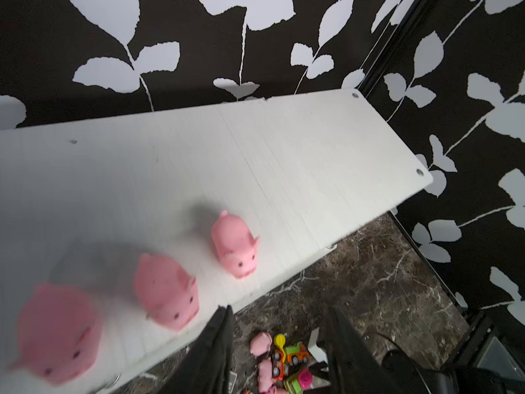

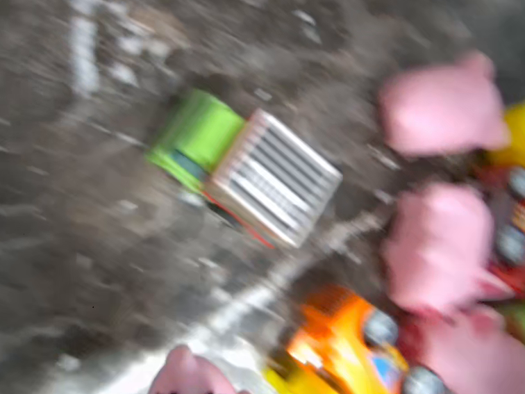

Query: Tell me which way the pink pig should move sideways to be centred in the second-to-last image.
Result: right
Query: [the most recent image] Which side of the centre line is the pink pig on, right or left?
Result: right
